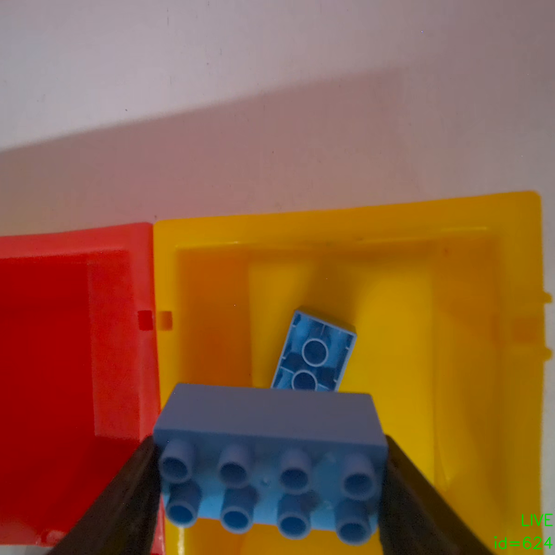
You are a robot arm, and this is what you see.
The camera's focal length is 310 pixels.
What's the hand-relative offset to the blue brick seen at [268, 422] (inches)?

Right: 0.1 in; up: 0.7 in; back: 0.1 in.

